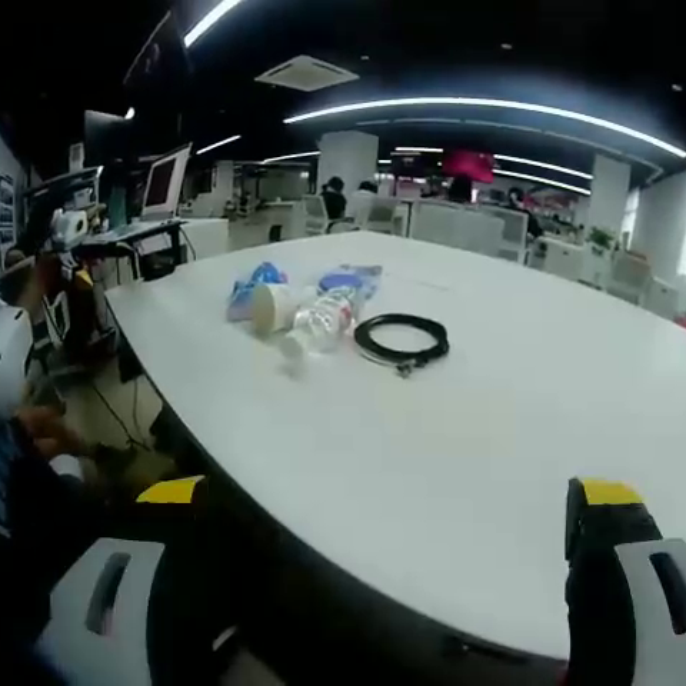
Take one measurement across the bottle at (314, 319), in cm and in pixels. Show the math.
True size ≈ 6.3 cm
Edge pixels: (299, 309), (341, 336)
Apparent size = sqrt((341 - 299)^2 + (336 - 309)^2) = 50 px
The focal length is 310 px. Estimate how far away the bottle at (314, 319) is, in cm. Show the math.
Depth = focal length * true size / apparent size = 310 * 6.3 / 50 = 39.1 cm
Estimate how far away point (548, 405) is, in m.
0.319
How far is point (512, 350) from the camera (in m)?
0.430
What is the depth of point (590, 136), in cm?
307.4
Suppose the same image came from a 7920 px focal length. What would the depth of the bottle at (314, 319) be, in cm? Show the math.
Depth = focal length * true size / apparent size = 7920 * 6.3 / 50 = 997.9 cm
